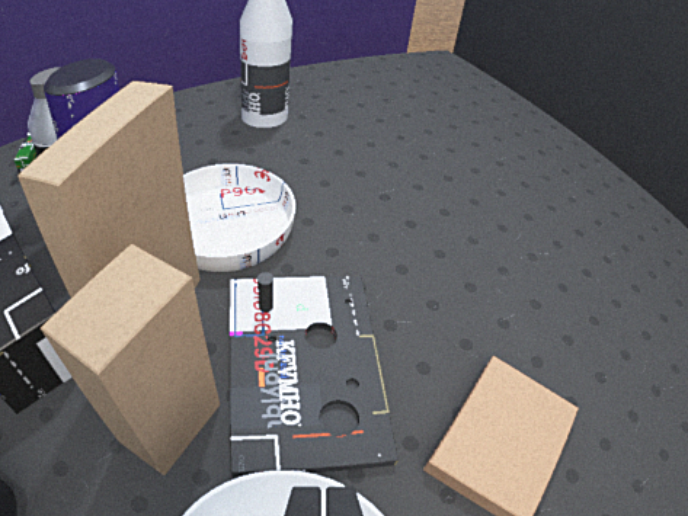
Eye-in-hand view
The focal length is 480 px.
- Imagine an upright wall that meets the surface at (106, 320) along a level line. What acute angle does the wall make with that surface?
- 90°
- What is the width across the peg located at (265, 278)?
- 1.0cm
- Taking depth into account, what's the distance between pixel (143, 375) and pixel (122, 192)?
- 8.9cm
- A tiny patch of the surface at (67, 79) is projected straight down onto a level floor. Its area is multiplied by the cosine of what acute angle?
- 1°
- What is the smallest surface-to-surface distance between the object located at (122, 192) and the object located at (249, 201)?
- 0.5cm
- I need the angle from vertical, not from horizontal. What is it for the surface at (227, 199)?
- 90°
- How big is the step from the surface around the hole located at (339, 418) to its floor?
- 0.6cm
